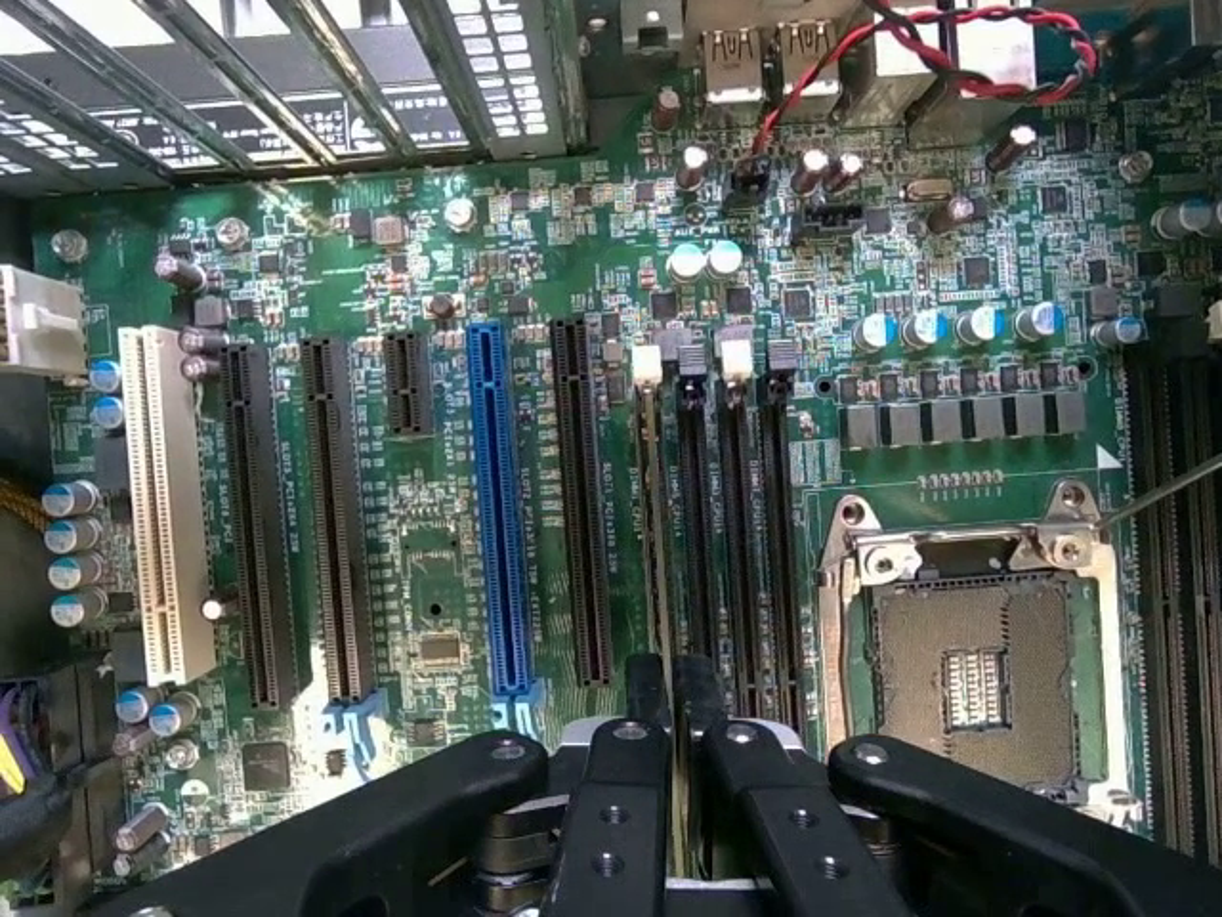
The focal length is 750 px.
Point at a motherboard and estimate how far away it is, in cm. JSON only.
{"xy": [447, 440], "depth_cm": 19.3}
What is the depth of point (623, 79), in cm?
18.6
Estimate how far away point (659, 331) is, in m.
0.190
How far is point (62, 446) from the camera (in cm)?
19.3
